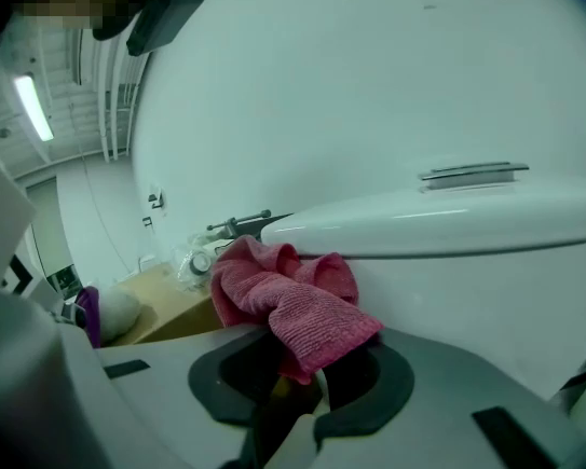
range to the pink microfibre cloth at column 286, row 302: 0.080 metres
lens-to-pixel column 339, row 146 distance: 0.278 metres
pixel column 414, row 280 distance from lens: 0.080 metres
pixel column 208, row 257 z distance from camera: 0.313 metres
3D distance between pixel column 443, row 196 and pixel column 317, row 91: 0.325 metres
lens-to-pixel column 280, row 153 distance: 0.363 metres
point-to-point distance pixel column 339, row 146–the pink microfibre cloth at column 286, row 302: 0.297 metres
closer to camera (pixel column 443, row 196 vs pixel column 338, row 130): Pixel column 443, row 196
